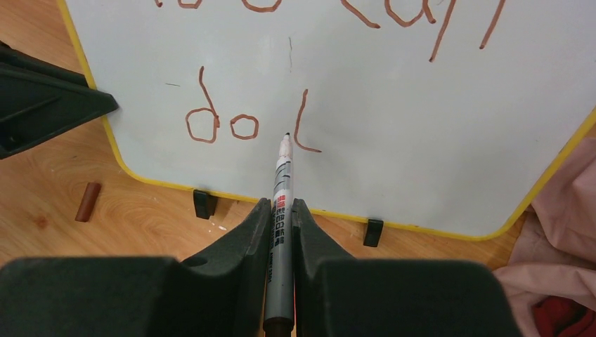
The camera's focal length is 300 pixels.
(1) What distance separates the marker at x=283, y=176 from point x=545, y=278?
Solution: 22.5 centimetres
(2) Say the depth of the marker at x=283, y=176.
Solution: 16.1 centimetres
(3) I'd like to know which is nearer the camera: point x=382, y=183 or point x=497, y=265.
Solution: Point x=382, y=183
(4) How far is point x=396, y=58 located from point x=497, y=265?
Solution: 22.4 centimetres
